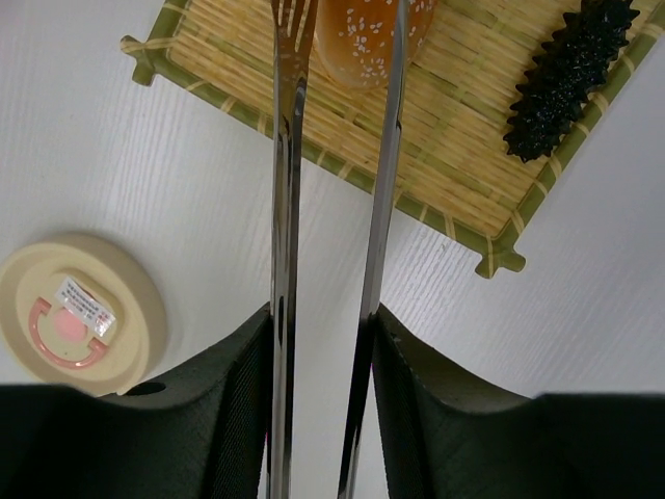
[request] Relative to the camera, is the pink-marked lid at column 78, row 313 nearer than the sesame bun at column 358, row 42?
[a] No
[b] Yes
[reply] [a] No
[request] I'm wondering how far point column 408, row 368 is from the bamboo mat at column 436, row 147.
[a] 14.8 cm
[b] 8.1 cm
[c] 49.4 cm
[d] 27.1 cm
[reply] [a] 14.8 cm
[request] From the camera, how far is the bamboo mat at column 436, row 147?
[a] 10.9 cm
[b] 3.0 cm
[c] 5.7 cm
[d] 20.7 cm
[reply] [d] 20.7 cm
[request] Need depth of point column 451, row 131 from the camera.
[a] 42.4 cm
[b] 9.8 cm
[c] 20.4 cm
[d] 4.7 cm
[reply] [c] 20.4 cm
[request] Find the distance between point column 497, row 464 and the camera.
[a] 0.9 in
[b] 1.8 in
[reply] [b] 1.8 in
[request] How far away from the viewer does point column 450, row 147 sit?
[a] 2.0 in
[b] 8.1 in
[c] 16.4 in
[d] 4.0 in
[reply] [b] 8.1 in
